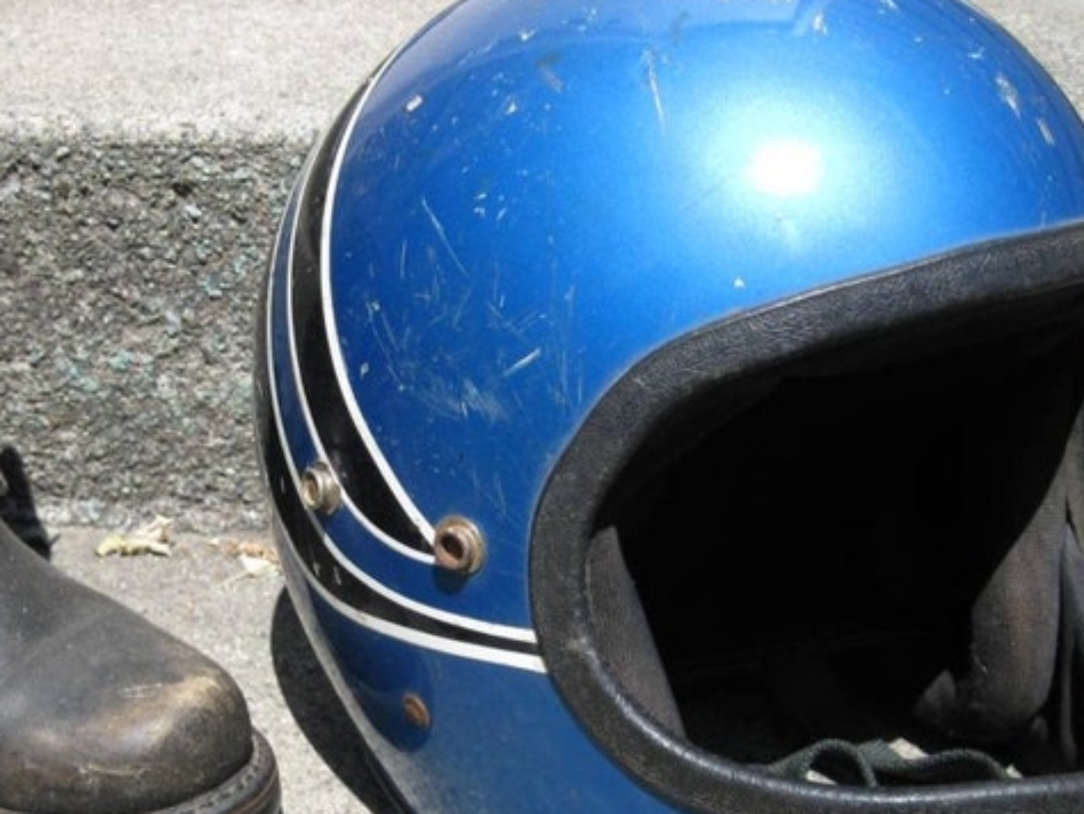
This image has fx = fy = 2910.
Operator: Camera distance of the black chin strap? Give it in centimeters.
Robot: Relative to the camera, the black chin strap sits at a depth of 83.7 cm.
